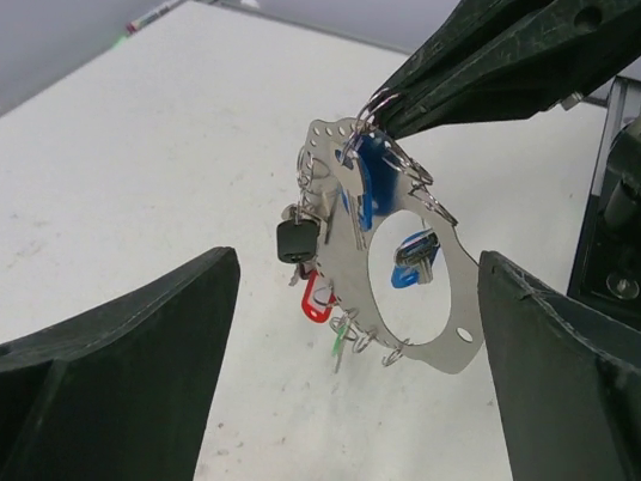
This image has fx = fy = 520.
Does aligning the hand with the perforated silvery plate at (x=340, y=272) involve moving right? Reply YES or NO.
NO.

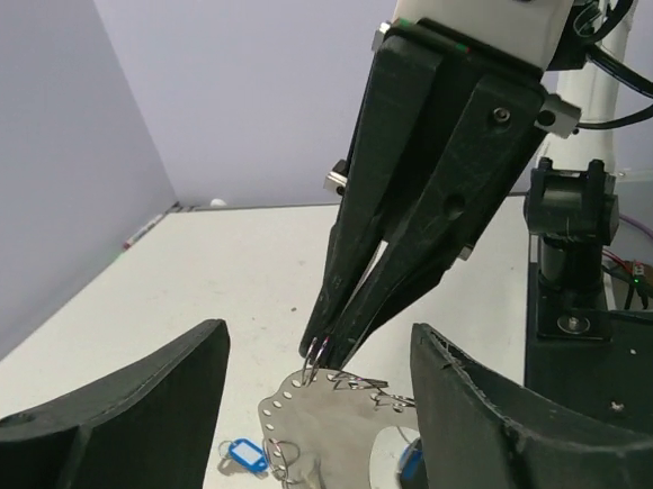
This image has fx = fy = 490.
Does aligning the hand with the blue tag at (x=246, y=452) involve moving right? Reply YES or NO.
NO.

